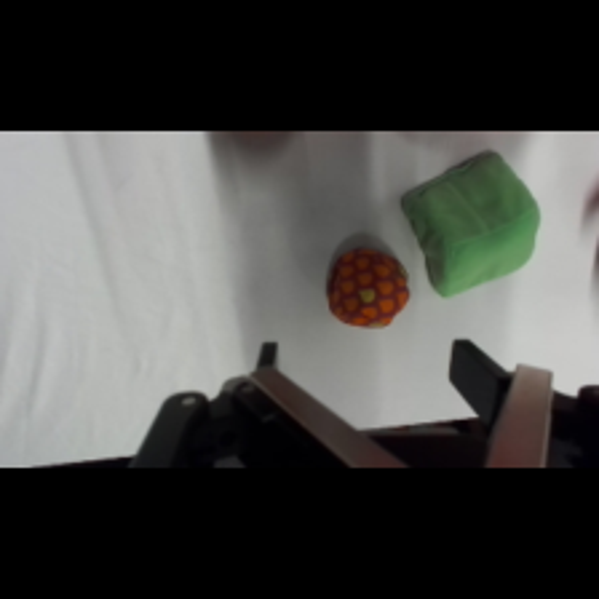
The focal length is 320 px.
The white table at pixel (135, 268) or the soft-looking green block, farther from camera?

the white table

Please work out how wide the red ball is.

62 mm

